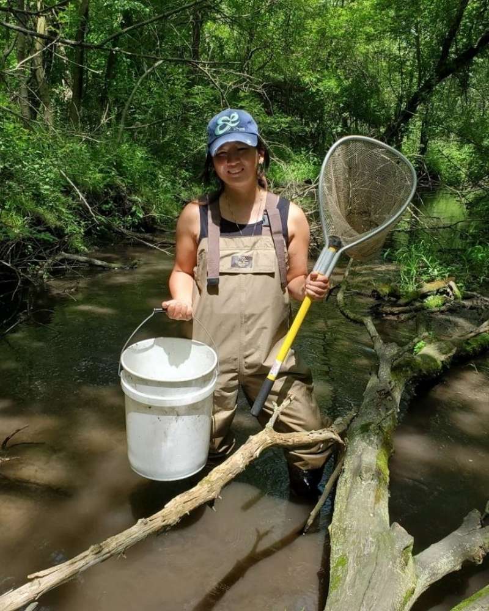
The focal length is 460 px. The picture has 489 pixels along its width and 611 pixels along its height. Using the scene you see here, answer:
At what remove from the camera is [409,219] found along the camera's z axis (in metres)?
7.25

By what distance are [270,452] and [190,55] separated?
996cm

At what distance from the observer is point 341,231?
2.44 meters

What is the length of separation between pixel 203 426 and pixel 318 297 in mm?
764

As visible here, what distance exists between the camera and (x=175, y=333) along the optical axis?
4.59 metres

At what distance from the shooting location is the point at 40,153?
5391mm

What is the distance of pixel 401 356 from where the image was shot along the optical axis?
3.37 meters

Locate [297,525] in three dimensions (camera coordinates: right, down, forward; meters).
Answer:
(0.27, 1.10, 2.30)

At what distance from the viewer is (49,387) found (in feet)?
11.2

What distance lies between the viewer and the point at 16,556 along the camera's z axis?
2.00 meters

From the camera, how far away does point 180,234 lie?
7.38ft

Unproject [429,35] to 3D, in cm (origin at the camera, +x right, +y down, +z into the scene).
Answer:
(536, -783, 1338)

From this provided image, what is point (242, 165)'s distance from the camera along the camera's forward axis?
6.82 feet

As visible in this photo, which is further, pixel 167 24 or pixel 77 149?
pixel 167 24

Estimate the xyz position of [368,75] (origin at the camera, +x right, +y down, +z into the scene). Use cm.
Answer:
(460, -856, 1717)

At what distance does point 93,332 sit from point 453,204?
14296 millimetres

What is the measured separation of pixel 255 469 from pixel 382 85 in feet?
59.8

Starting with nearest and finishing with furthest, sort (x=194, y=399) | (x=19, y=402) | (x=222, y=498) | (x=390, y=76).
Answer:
(x=194, y=399) < (x=222, y=498) < (x=19, y=402) < (x=390, y=76)

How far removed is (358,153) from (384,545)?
1.89 metres

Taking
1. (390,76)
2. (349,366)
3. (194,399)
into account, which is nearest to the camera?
(194,399)

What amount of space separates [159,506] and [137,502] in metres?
0.12

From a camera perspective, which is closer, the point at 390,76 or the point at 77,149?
the point at 77,149

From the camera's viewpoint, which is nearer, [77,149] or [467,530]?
[467,530]
